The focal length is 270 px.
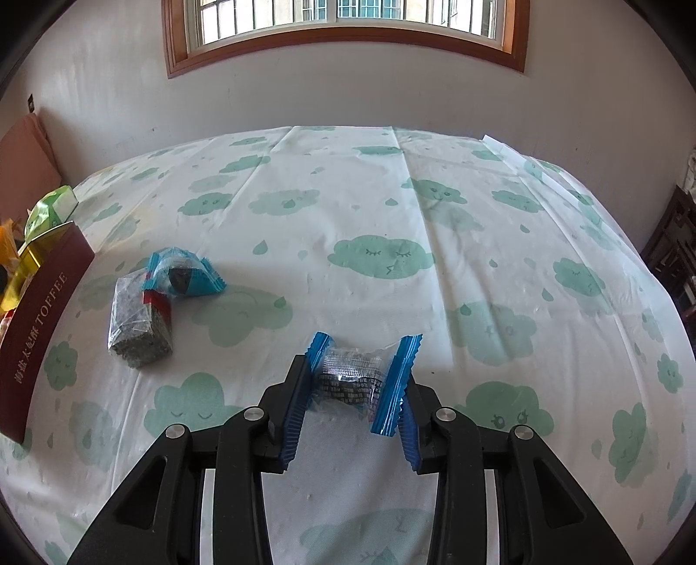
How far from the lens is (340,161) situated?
0.962ft

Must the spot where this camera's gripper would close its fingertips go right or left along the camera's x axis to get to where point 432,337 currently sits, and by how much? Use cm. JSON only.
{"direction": "right", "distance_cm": 4.5}

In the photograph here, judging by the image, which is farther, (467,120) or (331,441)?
(467,120)

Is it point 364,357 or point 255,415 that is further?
point 364,357

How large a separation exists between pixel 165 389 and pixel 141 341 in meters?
0.030

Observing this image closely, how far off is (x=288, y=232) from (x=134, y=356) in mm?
142

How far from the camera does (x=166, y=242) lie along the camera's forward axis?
0.658 feet

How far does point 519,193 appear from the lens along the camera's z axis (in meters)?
0.264

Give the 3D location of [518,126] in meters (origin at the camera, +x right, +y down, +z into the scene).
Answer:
(0.715, -0.715, 0.799)

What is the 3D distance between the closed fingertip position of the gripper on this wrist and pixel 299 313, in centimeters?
4.6

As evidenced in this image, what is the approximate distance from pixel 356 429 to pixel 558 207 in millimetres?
350

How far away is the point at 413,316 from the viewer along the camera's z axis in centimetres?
15.1

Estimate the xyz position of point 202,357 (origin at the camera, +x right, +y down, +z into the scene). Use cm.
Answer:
(-8.3, 3.5, 13.2)

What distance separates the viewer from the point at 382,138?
358 mm

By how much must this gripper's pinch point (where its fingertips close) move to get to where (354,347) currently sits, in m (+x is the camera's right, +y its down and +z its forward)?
(0.001, -0.009, 0.009)

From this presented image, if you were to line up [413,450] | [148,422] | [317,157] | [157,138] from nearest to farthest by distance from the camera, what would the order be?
[413,450], [148,422], [317,157], [157,138]

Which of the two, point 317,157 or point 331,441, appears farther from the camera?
point 317,157

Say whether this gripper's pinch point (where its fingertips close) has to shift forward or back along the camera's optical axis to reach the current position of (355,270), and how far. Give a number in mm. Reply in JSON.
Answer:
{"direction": "forward", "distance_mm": 45}

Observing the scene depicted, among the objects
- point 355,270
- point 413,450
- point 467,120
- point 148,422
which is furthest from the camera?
point 467,120

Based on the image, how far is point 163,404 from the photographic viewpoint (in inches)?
4.39

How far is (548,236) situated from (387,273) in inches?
7.25

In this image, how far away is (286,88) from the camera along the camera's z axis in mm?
823

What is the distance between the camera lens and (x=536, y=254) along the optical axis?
19.1 cm

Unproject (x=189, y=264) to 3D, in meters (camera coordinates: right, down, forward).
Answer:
(-0.101, -0.019, 0.147)

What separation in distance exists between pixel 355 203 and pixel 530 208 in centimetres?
20.1

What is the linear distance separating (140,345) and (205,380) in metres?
0.043

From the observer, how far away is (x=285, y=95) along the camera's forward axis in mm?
843
